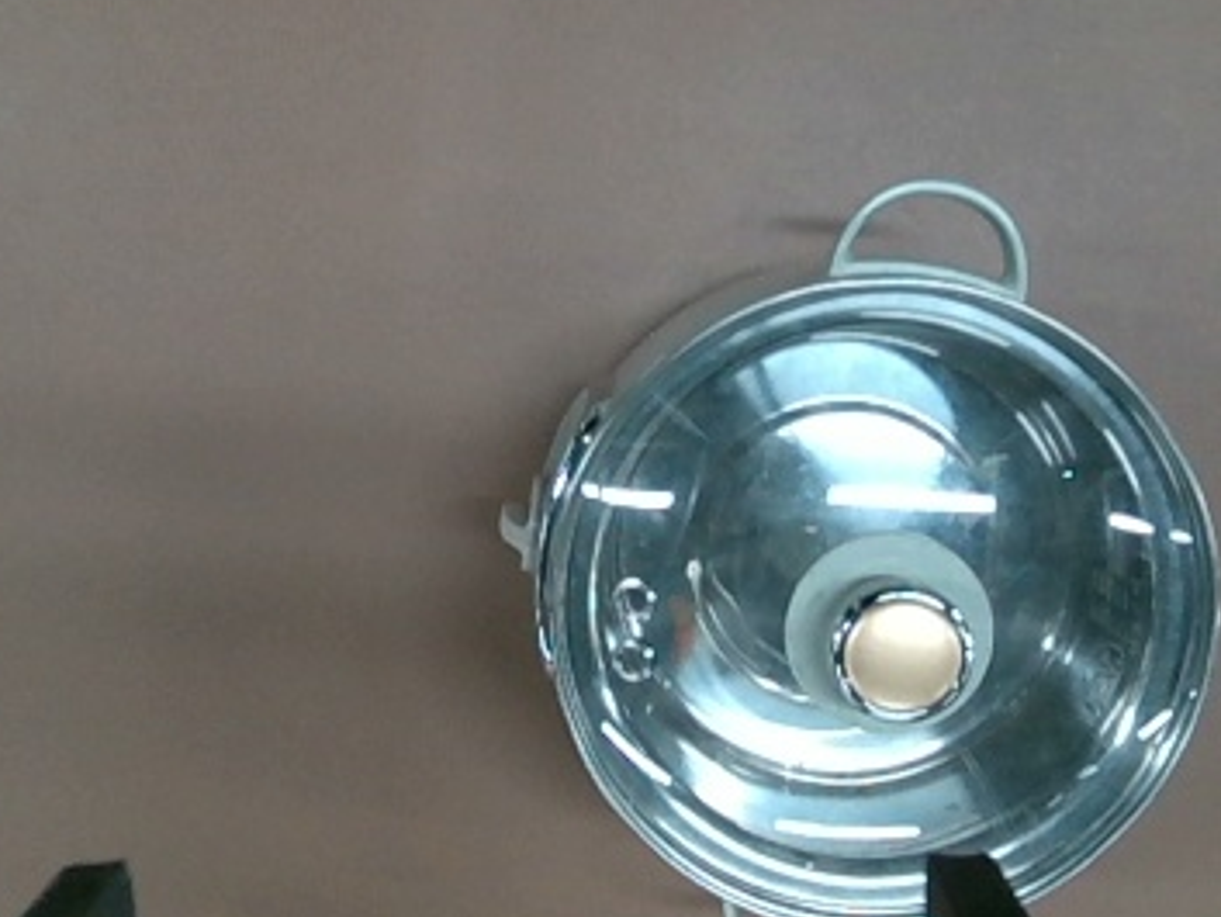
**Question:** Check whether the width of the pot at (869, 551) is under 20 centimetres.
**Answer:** no

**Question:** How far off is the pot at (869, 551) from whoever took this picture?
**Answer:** It's 17.7 inches away.

